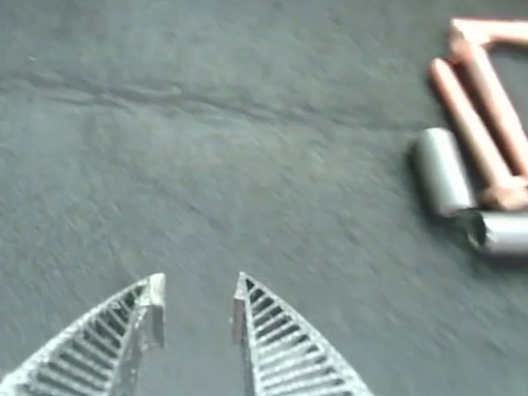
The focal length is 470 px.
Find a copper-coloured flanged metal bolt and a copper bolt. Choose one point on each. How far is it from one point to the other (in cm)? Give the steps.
Copper-coloured flanged metal bolt: at (467, 37), depth ≈ 21.1 cm
Copper bolt: at (505, 193), depth ≈ 19.3 cm
Difference across the image ≈ 7.2 cm
Depth difference = 21.1 - 19.3 = 1.8 cm
Distance = √(difference across the image² + depth difference²) = √(7.2² + 1.8²) = 7.4 cm
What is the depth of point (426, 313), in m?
0.194
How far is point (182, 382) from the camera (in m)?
0.190
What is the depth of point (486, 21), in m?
0.222
